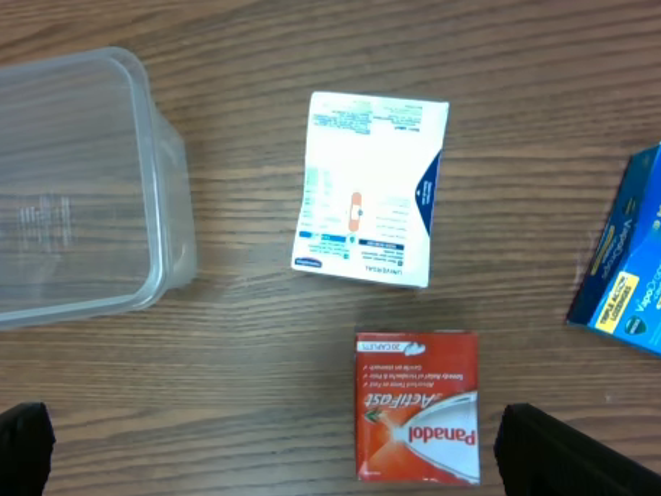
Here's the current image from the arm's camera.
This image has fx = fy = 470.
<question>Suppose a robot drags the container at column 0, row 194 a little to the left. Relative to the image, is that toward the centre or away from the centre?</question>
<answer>Away from the centre.</answer>
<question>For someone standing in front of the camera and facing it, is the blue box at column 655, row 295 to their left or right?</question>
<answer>Left.</answer>
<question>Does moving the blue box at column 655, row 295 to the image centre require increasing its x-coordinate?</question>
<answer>No.</answer>
